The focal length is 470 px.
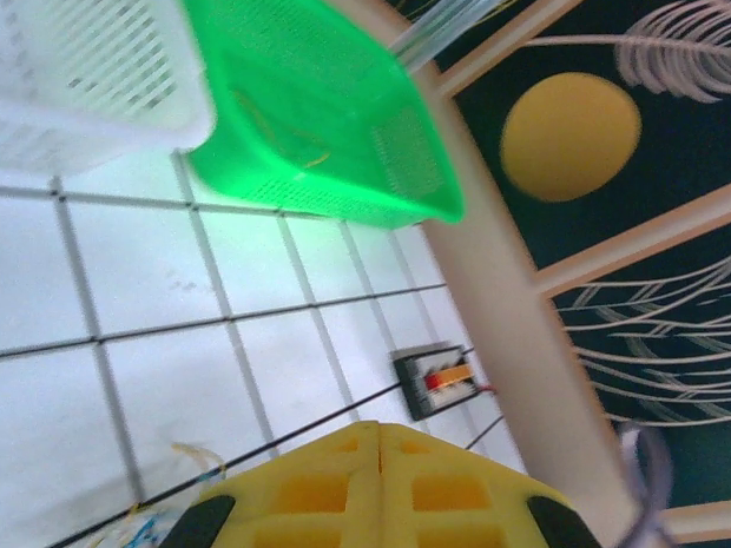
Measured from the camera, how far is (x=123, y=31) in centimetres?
30.6

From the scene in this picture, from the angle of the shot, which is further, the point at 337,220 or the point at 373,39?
the point at 373,39

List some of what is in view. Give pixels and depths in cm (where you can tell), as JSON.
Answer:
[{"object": "black box", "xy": [439, 384], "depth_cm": 50.7}, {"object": "green basket", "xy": [316, 123], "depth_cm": 58.7}, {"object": "cables", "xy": [202, 460]}]

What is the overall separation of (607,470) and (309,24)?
691mm

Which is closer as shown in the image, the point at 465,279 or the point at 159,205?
the point at 159,205

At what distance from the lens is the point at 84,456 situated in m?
0.25

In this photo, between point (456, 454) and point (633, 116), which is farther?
point (633, 116)

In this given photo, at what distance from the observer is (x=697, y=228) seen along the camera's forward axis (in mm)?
571

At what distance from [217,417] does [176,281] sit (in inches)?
4.06

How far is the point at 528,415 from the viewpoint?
2.266 ft

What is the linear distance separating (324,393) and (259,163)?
20.0 cm

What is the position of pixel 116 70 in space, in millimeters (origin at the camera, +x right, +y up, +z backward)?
(-165, 135, -307)

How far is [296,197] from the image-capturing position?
43.3 centimetres

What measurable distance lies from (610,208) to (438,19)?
1.262 ft

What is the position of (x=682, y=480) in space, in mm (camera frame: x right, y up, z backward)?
(404, -264, -586)

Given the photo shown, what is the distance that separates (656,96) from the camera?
1.938ft

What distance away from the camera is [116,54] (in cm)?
30.8

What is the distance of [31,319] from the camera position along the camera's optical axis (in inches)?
10.19
